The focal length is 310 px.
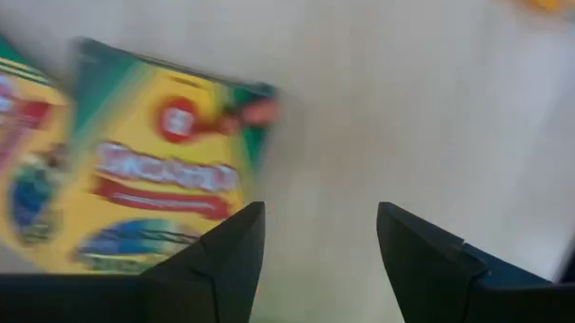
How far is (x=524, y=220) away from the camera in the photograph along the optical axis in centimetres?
15.5

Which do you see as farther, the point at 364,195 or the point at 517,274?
the point at 364,195

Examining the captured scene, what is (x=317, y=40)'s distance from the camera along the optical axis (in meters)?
0.126

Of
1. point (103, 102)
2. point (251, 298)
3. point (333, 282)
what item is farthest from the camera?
point (333, 282)

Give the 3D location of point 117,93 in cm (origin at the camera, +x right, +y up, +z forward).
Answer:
(-6.2, 2.5, 11.1)

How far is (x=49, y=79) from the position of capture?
0.393ft

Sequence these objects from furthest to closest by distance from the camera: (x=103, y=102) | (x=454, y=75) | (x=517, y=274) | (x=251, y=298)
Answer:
(x=454, y=75), (x=103, y=102), (x=251, y=298), (x=517, y=274)

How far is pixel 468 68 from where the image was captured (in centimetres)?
13.2

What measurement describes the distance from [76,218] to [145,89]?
0.201ft

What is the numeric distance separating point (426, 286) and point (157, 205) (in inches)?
3.98

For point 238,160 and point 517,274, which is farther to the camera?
point 238,160

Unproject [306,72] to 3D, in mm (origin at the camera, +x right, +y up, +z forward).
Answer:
(8, 38, 130)

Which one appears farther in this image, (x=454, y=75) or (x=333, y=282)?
(x=333, y=282)

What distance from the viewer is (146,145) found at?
0.383 ft

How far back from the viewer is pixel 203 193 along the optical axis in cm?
12.6

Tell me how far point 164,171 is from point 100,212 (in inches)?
1.23

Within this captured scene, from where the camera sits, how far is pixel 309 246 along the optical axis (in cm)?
15.3

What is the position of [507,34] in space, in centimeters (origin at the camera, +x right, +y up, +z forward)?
(9.5, 5.5, 12.9)

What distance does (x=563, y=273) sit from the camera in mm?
165

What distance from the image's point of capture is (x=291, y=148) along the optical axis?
13.8 centimetres

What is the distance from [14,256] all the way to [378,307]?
0.185 metres

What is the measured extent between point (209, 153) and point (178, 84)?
0.093ft

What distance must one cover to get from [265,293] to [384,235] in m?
0.088
